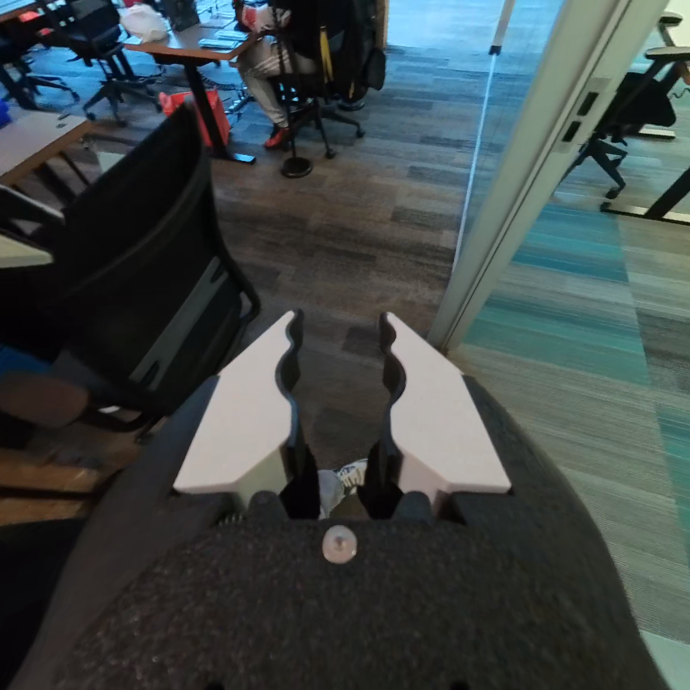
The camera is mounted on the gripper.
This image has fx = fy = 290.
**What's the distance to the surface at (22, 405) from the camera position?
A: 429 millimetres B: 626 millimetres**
B

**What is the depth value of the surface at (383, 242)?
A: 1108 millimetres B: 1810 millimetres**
B

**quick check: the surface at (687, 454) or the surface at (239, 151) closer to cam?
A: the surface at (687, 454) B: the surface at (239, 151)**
A

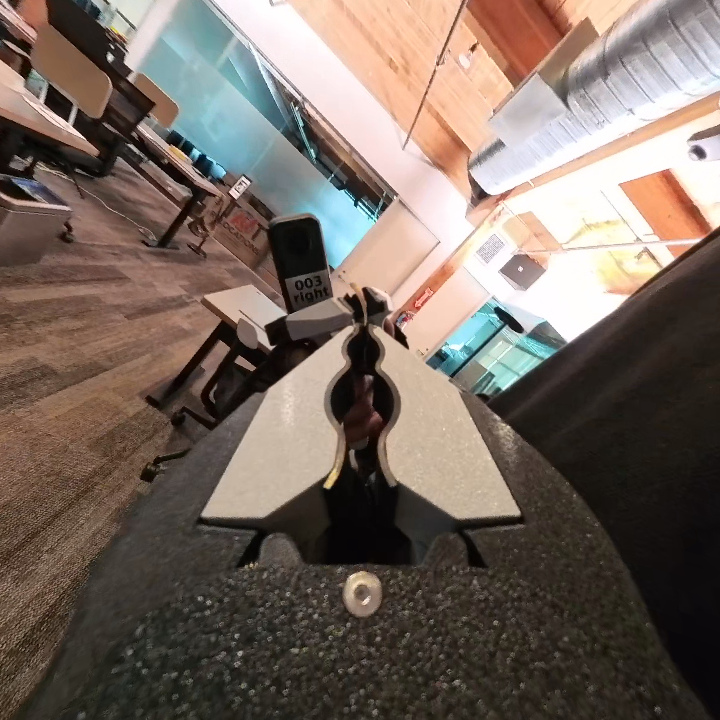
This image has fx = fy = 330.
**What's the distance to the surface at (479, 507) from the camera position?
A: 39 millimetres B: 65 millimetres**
B

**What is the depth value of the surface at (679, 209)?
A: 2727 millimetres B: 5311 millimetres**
A

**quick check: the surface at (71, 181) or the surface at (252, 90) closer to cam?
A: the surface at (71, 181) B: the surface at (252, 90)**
A

